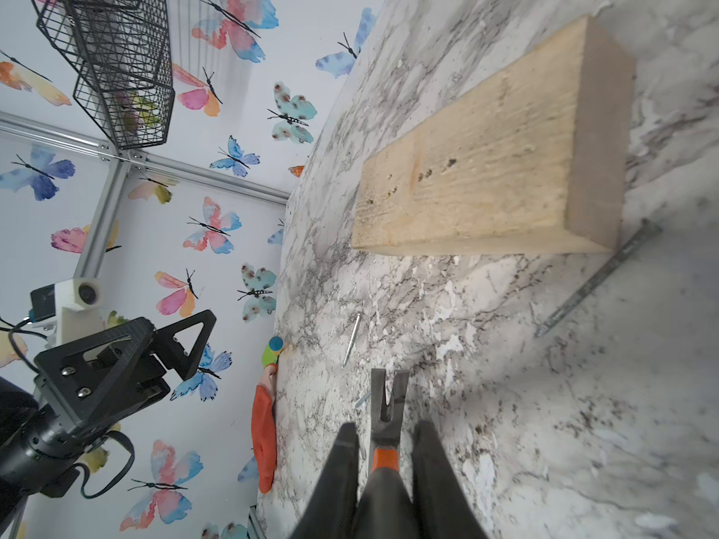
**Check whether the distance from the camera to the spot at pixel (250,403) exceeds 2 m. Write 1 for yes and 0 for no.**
0

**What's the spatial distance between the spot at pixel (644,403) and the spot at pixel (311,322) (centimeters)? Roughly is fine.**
43 cm

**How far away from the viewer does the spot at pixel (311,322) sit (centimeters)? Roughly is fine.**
50 cm

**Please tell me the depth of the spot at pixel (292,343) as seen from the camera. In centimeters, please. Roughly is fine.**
59 cm

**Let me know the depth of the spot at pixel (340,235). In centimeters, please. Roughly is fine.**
43 cm

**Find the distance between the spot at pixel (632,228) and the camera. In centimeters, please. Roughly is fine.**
12 cm

